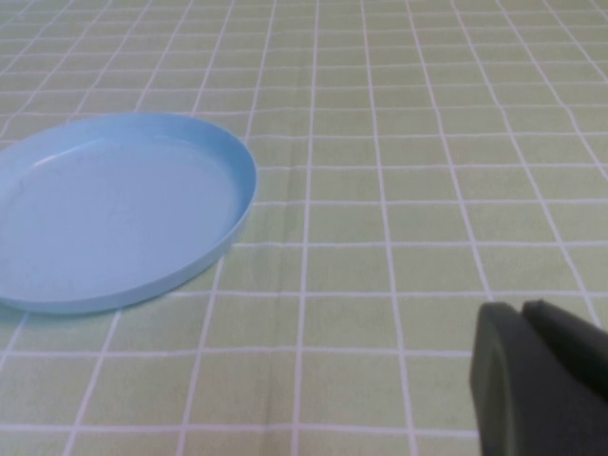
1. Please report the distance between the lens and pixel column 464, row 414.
roughly 26.2 centimeters
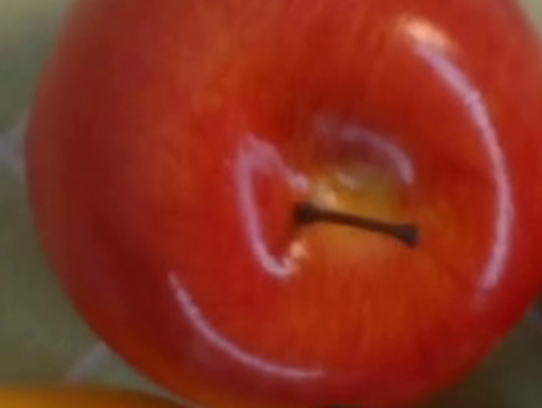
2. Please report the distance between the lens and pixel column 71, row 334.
roughly 23.6 centimeters
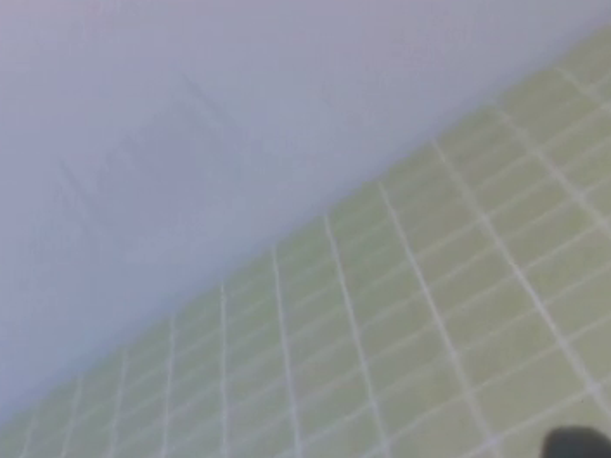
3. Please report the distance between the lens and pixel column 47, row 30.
roughly 71.9 centimeters
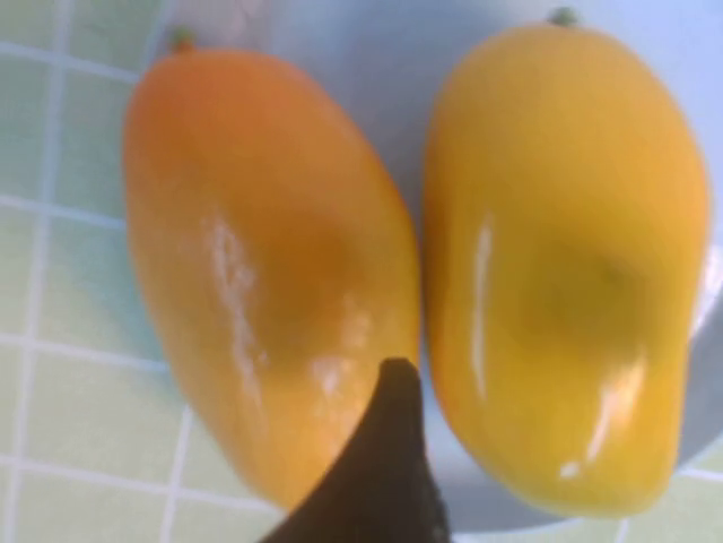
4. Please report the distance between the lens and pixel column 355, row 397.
roughly 15.7 centimeters
